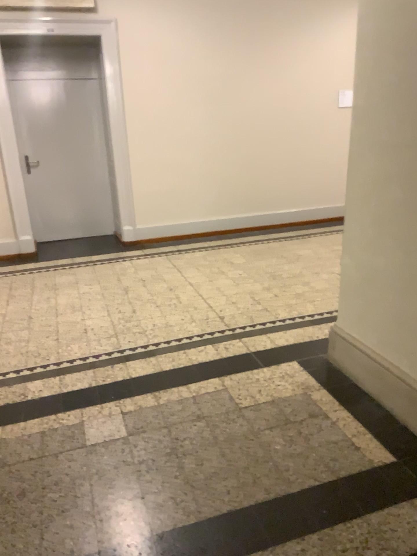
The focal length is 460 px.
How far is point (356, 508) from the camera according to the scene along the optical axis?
1805 millimetres

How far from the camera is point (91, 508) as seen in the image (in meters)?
1.85

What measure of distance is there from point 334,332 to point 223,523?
1.41m

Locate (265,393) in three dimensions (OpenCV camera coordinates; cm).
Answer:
(32, 68, 257)

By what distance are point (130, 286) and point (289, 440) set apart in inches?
96.6

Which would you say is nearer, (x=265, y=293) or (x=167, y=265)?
(x=265, y=293)

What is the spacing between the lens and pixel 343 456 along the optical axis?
2074 millimetres

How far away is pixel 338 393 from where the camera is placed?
2.54 m

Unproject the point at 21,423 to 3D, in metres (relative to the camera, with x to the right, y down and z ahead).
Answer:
(-0.97, 0.79, 2.38)

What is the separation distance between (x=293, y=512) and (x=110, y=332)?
1954mm

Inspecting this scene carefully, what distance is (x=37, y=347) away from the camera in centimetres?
319

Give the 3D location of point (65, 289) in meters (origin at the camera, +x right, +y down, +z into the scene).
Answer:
(-1.34, 0.16, 4.28)

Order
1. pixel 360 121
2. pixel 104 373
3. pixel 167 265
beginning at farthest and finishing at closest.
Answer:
pixel 167 265, pixel 104 373, pixel 360 121

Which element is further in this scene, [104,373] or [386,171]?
[104,373]

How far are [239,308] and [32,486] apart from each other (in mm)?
2086

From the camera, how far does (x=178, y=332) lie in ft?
10.9

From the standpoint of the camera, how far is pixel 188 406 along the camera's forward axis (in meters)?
2.48

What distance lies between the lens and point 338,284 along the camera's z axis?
2.77 metres

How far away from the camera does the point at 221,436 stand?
2232 mm

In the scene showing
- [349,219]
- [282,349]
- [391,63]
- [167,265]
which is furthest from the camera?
[167,265]

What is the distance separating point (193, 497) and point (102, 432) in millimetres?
632

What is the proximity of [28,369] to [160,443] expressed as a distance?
1171 millimetres
